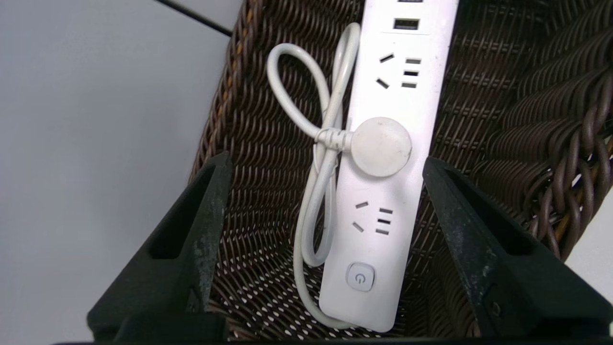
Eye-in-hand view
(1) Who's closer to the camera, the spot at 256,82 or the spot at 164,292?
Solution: spot at 164,292
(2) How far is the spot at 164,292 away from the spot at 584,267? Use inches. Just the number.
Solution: 9.4
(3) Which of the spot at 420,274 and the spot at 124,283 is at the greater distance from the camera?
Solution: spot at 420,274
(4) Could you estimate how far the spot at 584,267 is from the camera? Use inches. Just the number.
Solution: 7.4
